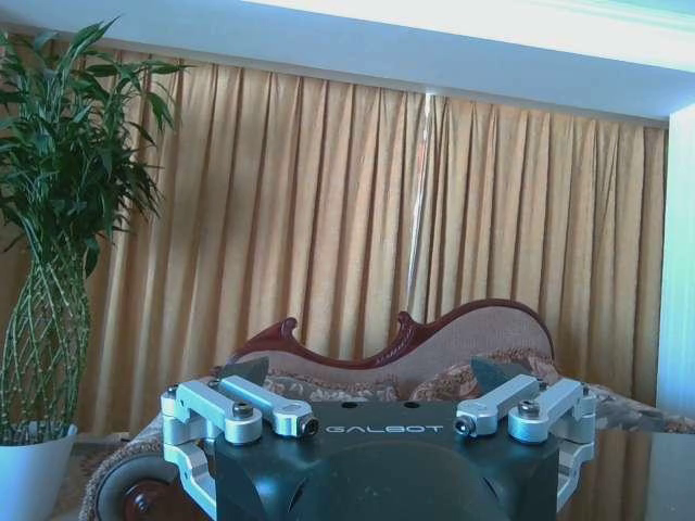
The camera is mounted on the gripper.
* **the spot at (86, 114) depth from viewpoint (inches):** 68.2
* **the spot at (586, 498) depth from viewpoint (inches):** 24.3
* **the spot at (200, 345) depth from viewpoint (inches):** 101.7
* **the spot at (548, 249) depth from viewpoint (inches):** 112.6
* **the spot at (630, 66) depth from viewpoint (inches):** 81.3
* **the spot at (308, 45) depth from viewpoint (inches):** 85.6
